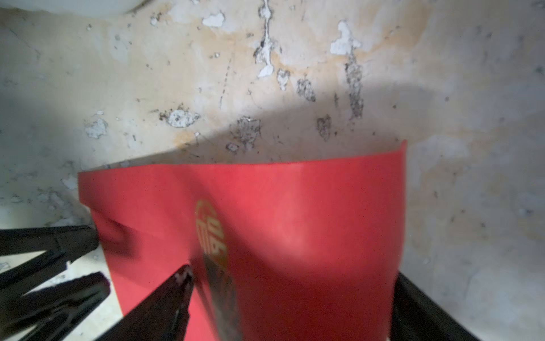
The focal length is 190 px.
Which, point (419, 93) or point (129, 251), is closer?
point (419, 93)

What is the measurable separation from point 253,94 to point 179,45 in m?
0.042

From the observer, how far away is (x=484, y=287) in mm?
86

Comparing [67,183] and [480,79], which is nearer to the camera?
[480,79]

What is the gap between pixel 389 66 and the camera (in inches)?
3.02

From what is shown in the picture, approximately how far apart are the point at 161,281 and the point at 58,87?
0.116 meters

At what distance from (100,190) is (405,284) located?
6.15 inches

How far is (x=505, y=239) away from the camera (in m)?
0.081

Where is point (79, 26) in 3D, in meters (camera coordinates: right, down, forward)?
(-0.101, -0.066, 0.096)

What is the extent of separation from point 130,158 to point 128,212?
0.028 meters

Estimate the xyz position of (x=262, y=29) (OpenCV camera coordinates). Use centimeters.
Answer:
(-0.7, -5.5, 8.2)

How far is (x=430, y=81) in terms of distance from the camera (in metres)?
0.075

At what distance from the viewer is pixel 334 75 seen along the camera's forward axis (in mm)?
81

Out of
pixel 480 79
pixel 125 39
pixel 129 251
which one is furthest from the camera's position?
pixel 129 251

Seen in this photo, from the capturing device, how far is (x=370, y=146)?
8.3 centimetres

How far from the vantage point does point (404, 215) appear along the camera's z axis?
8.3 cm

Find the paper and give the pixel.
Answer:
[294, 207]

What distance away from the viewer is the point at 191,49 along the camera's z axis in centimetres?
8.9
